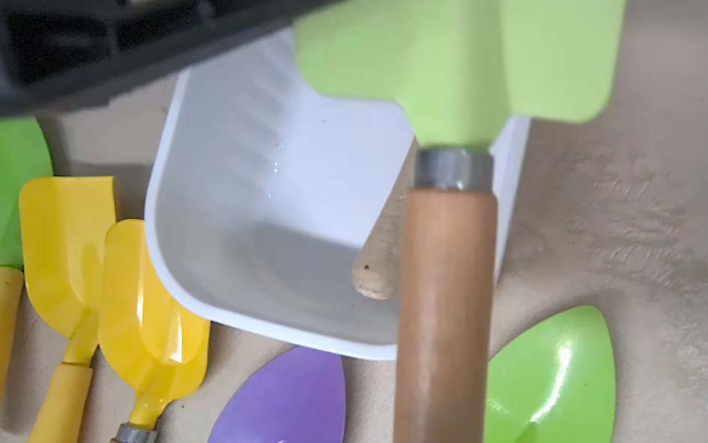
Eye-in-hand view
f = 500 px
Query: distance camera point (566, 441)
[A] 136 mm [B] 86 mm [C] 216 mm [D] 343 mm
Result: C
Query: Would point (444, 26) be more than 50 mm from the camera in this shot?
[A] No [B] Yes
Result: B
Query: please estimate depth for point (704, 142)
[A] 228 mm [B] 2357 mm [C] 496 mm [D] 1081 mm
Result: A
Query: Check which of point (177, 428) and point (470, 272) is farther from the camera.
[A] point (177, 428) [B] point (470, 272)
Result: A
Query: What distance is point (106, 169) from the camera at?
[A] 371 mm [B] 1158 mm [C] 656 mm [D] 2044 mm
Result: A
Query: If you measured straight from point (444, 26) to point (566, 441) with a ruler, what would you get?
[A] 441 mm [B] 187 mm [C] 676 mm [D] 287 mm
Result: B
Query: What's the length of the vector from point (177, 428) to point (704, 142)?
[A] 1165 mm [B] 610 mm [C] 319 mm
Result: C
